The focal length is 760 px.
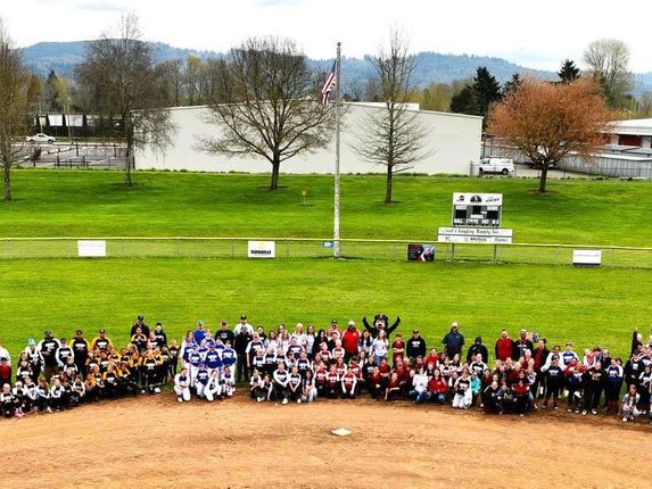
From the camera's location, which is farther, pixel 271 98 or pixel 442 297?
pixel 271 98

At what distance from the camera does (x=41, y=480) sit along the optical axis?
13.2m

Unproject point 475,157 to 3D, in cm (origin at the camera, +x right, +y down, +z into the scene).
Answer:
(1249, -731, 6409)

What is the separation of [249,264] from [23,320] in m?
10.5

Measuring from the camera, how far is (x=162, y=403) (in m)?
17.8

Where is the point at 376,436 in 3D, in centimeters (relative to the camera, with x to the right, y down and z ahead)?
(102, 393, 1564)

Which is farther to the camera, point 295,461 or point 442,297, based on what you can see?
point 442,297

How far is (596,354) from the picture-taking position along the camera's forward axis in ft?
57.5

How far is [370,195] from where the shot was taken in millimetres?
53929

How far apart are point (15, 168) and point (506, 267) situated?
46309 millimetres

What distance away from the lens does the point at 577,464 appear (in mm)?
14432

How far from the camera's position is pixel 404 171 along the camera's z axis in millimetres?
61827

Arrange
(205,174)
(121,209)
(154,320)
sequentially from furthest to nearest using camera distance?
(205,174), (121,209), (154,320)

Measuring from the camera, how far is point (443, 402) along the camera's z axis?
1794cm

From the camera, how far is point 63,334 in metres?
22.0

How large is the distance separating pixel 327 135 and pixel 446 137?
1105cm

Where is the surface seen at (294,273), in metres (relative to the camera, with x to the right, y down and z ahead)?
(-1.27, 1.15, 30.24)

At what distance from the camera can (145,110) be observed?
59.1 meters

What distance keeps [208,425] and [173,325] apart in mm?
7285

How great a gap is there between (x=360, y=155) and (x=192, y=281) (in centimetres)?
3510

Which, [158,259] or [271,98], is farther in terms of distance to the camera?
[271,98]

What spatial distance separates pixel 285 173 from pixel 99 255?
104ft

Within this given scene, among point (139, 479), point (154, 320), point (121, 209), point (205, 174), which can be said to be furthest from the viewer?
point (205, 174)
